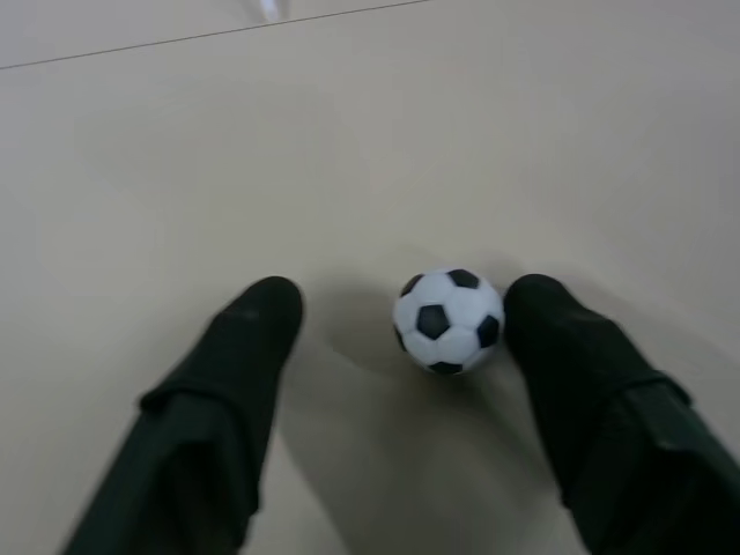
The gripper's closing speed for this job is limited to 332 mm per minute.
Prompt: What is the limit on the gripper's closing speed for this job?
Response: The closing speed is limited to 332 mm per minute.

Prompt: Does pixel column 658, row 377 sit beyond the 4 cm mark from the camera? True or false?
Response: true

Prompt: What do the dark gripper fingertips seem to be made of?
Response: Black rubber or plastic

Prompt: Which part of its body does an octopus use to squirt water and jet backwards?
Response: Its siphon

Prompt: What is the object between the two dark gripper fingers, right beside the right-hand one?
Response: A small toy soccer ball

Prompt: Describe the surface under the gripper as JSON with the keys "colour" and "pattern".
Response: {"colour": "pale beige-grey", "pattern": "plain"}

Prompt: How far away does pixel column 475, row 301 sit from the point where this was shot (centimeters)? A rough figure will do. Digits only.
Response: 9

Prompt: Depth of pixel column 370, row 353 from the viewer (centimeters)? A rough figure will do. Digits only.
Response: 10

